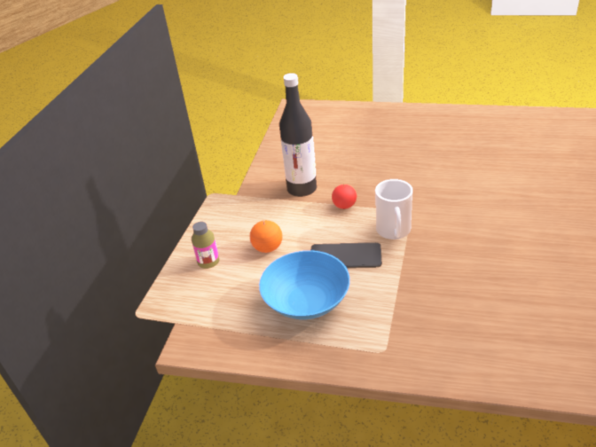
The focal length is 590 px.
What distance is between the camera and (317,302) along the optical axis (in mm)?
1168

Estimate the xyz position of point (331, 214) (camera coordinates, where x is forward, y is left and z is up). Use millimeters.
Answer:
(1387, -79, 22)

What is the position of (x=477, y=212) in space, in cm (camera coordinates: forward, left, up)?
(134.6, -41.5, 2.6)

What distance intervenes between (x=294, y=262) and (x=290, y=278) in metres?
0.04

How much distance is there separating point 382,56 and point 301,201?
59.50 inches

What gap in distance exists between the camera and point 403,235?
1.30 m

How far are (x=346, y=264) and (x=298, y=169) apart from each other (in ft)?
0.94

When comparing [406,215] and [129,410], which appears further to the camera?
[129,410]

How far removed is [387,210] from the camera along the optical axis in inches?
49.35

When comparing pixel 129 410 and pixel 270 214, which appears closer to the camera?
pixel 270 214

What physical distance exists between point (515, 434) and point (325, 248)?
868 mm

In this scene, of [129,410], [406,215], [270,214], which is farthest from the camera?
[129,410]

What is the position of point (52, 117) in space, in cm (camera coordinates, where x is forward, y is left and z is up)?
(129.0, 52.8, 22.9)

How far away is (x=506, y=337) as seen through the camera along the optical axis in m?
1.07

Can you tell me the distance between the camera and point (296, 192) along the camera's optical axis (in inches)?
56.93

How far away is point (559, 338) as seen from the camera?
105.4 cm

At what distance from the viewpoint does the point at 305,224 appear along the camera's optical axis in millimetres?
1365

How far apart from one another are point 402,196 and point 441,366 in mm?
419

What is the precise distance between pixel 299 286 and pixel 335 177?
39.5 cm

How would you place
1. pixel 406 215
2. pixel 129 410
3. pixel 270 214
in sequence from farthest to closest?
1. pixel 129 410
2. pixel 270 214
3. pixel 406 215

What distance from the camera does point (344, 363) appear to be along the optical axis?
1.06 metres

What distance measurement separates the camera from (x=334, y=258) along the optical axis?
1.19 meters
